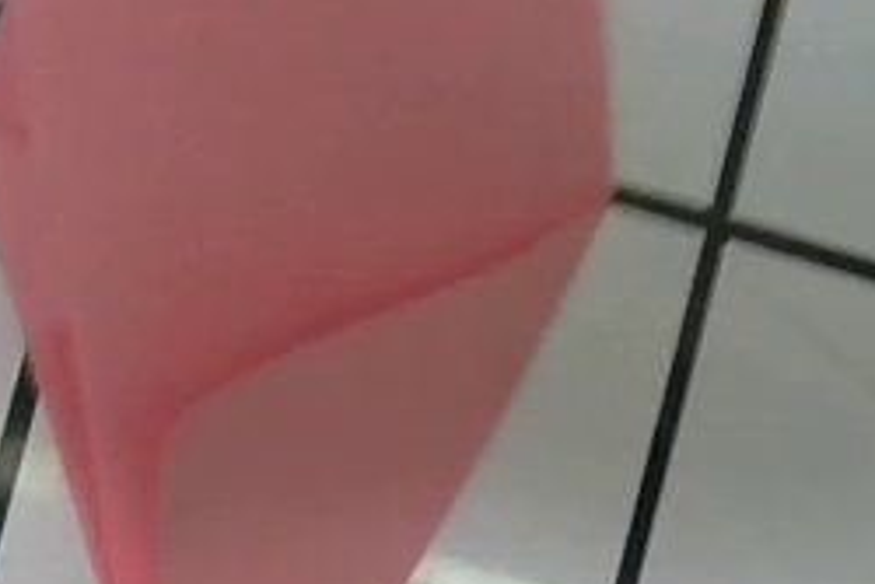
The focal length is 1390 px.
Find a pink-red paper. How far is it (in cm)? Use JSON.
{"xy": [285, 106], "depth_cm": 21.8}
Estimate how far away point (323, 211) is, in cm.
21.9
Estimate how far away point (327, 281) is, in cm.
21.9
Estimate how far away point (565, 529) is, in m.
0.223
